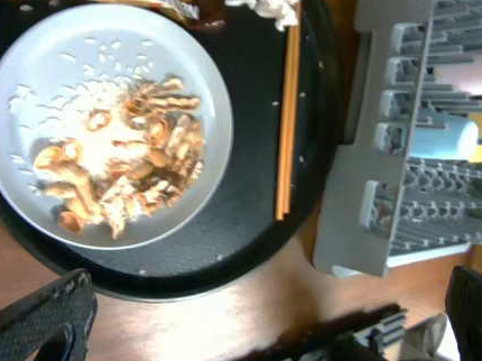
Query: what's the side-to-side gap from the fingers to the plate near (26,103)
Result: 16.6 centimetres left.
Query: How far is the plate near (26,103) in front of your fingers, counting only the gripper's forward direction?
Result: About 16.4 centimetres.
